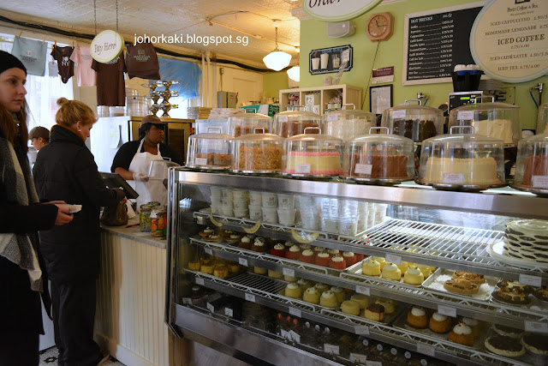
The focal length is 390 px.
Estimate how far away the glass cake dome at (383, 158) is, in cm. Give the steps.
Endpoints: (343, 155), (414, 155)
Physical size ≈ 33.1 cm
Apparent size = 414 − 343 = 71 px
Distance = focal length × physical size ÷ apparent size = 390 × 33.1 ÷ 71 = 181.8 cm
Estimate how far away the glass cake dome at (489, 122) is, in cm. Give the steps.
Endpoints: (449, 111), (521, 130)
Physical size ≈ 38.5 cm
Apparent size = √((521 − 449)² + (130 − 111)²) = 74 px
Distance = focal length × physical size ÷ apparent size = 390 × 38.5 ÷ 74 = 202.9 cm
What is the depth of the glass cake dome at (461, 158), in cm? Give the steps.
Endpoints: (419, 158), (504, 158)
Physical size ≈ 34.7 cm
Apparent size = 504 − 419 = 85 px
Distance = focal length × physical size ÷ apparent size = 390 × 34.7 ÷ 85 = 159.2 cm
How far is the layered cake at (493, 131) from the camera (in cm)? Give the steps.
Endpoints: (473, 130), (513, 132)
Physical size ≈ 20.0 cm
Apparent size = √((513 − 473)² + (132 − 130)²) = 40 px
Distance = focal length × physical size ÷ apparent size = 390 × 20.0 ÷ 40 = 195.0 cm
